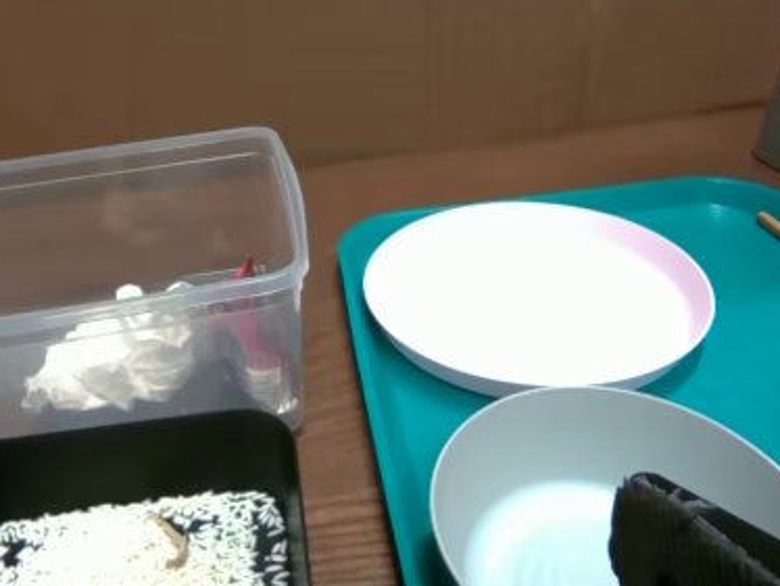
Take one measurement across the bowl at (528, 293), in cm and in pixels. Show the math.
Physical size ≈ 18.2 cm
Opposite edges: (371, 306), (710, 286)
Apparent size = √((710 - 371)² + (306 - 286)²) = 340 px
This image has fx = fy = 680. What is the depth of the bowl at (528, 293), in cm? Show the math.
Distance = focal length × physical size / apparent size = 680 × 18.2 / 340 = 36.4 cm
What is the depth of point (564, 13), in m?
0.567
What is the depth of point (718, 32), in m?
0.587
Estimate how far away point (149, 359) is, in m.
0.284
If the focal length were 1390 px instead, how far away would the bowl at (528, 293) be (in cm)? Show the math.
Distance = focal length × physical size / apparent size = 1390 × 18.2 / 340 = 74.4 cm
